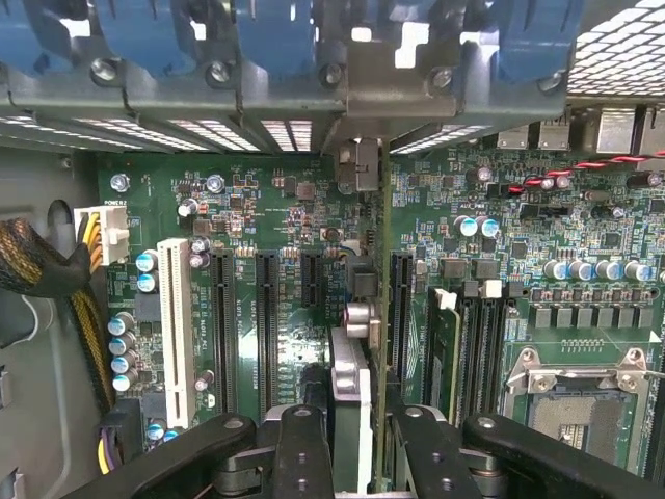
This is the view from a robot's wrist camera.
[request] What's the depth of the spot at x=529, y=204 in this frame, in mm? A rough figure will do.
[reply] 189 millimeters
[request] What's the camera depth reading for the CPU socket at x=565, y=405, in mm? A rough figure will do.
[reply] 206 millimeters
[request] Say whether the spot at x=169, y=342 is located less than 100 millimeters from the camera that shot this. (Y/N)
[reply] N
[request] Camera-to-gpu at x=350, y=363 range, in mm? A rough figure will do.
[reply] 131 millimeters
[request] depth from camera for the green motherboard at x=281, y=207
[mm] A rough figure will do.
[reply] 185 millimeters
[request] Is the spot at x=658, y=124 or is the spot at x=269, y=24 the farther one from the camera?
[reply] the spot at x=658, y=124
